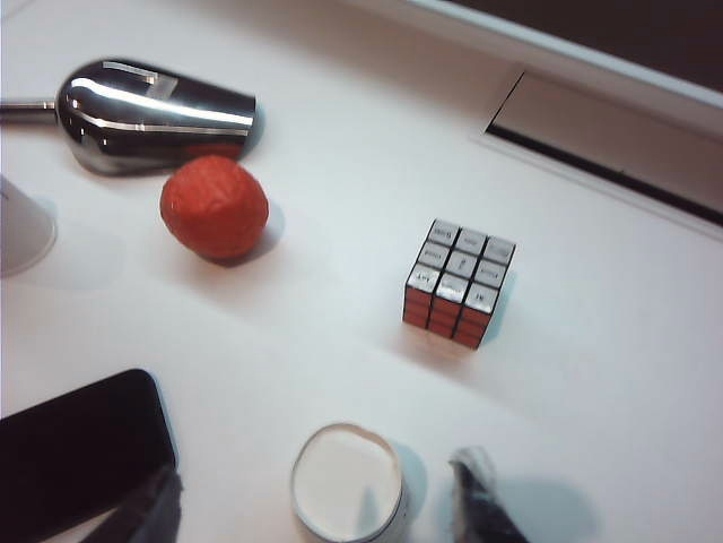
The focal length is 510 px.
Input: how far do the fingers have to go forward to get to the cube at column 455, row 279
Answer in inches.
Output: 8.5 in
Input: How far is it, along the gripper's heading, from the fingertips to the phone at column 81, row 449 (inches)?
Output: 5.9 in
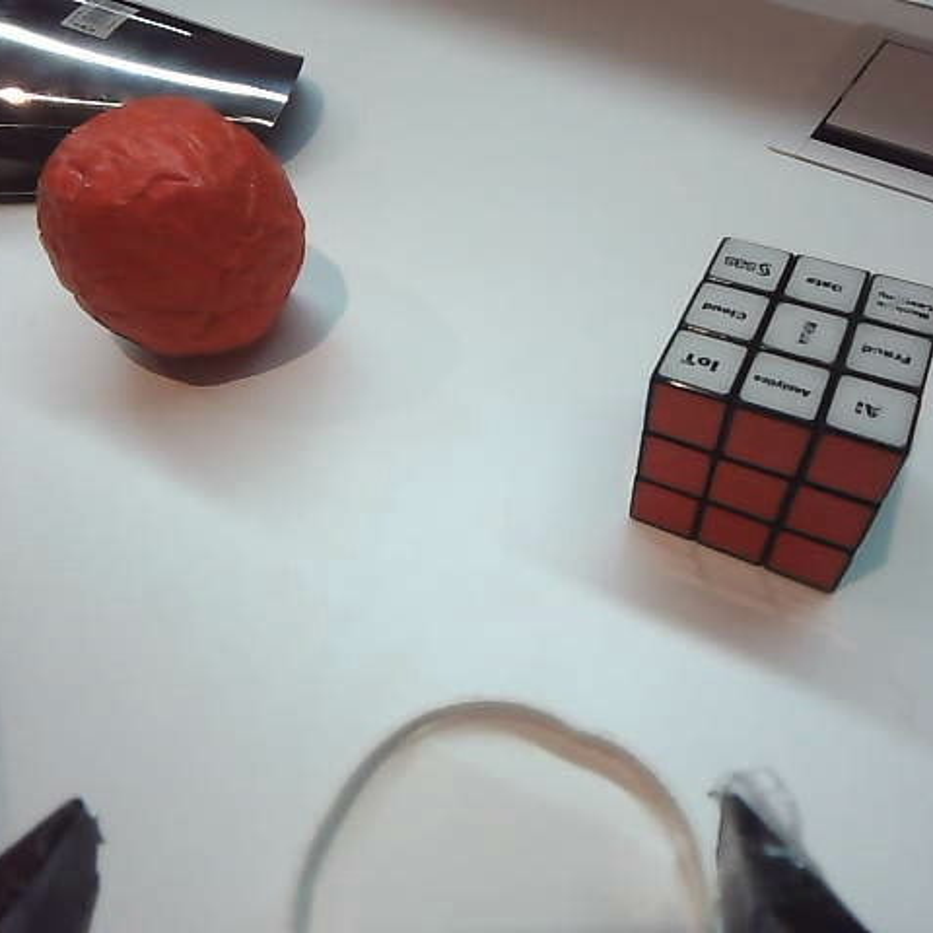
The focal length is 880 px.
Input: how far do the fingers have to go forward to get to the cube at column 788, row 380
Answer in inches.
Output: 4.8 in
